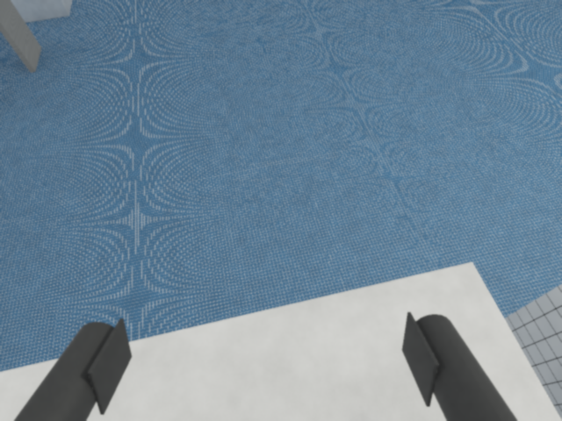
Distance to the surface at (x=168, y=10) exceeds distance to the surface at (x=7, y=260) by how much?
1: 1.02 metres
2: 2.05 metres
1
What is the depth value of the surface at (x=13, y=103)?
1: 0.95 metres
2: 0.44 metres
3: 2.04 metres
3
Verify: the surface at (x=380, y=97) has smaller depth from the camera than the surface at (x=499, y=289).
1: No
2: Yes
1
How far is the surface at (x=154, y=271) from where the picture was taken?
1: 6.83 metres
2: 3.13 metres
3: 14.90 metres
4: 1.44 metres
4
How far into the scene is the surface at (x=255, y=376), counting from the camera?
1: 0.36 metres
2: 0.22 metres
1
how far is the surface at (x=255, y=376) from the surface at (x=7, y=260) in real life
1: 6.63 metres
2: 3.25 metres
3: 13.53 metres
4: 1.59 metres
4
I'm wondering how far the surface at (x=380, y=97) is from the surface at (x=13, y=103).
1: 2.07 metres
2: 3.21 metres
1
Let me check the distance from the surface at (x=499, y=289) to the surface at (x=154, y=271).
1: 0.43 metres
2: 1.32 metres
3: 0.76 metres
4: 2.31 metres
2
